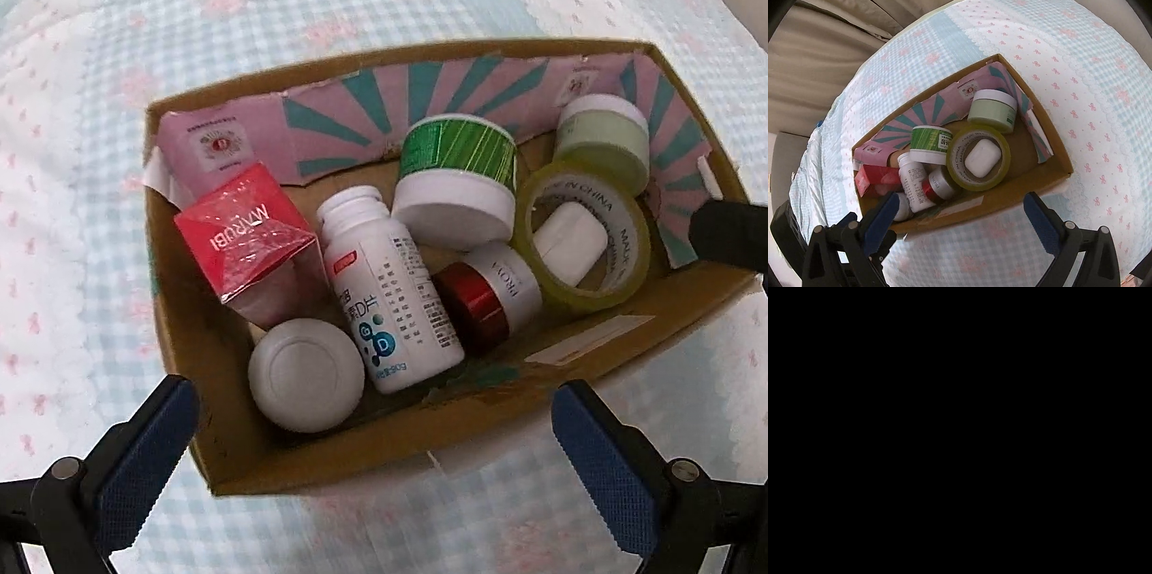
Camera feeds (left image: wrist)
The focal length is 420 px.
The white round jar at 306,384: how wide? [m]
Roughly 0.057 m

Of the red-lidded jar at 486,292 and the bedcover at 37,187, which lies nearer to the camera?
The red-lidded jar

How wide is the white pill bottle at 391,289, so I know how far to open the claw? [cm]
Roughly 4.7 cm

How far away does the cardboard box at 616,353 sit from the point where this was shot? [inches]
Roughly 6.0 in

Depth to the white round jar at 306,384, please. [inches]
Roughly 7.6 in

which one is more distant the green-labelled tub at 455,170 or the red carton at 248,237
The green-labelled tub

